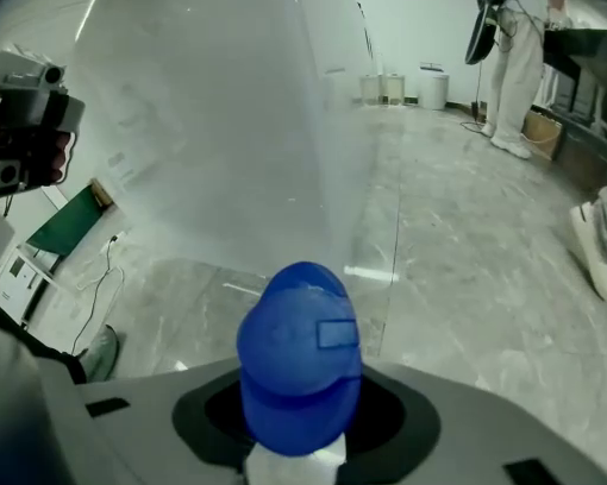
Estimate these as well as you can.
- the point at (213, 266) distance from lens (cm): 45.7
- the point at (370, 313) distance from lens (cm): 29.0
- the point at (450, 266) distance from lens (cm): 31.1
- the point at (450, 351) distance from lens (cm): 20.9
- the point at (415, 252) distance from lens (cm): 35.4
